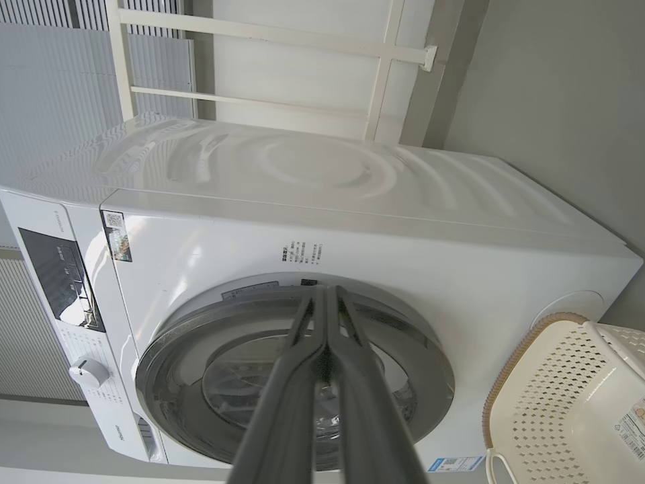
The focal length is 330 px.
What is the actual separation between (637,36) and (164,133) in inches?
29.28

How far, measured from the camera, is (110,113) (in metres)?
1.032

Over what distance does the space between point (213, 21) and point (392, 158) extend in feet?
2.282

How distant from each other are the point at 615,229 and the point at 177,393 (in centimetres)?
69.1

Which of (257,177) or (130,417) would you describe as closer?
(257,177)

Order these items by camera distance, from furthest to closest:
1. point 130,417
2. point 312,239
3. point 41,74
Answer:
point 41,74, point 130,417, point 312,239

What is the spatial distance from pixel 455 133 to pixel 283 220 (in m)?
0.798

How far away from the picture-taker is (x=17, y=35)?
89.6 centimetres

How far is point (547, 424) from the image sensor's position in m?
0.512

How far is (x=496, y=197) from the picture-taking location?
0.526 m

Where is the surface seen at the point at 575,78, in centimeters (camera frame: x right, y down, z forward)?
(44.4, -28.6, 56.8)

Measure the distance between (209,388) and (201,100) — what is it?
35.67 inches

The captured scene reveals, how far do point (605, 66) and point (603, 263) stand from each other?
1.097 feet

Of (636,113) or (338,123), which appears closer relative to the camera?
(636,113)

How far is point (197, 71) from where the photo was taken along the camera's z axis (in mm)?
1015

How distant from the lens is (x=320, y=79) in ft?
3.454

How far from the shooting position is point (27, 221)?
356 mm

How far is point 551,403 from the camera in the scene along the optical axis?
1.677 feet

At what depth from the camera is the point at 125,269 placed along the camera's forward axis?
39.1 cm

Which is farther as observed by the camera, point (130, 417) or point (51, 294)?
point (130, 417)

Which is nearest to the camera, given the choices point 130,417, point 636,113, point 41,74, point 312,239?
point 312,239

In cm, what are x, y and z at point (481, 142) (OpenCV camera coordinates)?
(40.6, -25.3, 84.4)

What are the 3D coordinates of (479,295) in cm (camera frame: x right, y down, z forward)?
(20.4, 7.0, 43.1)
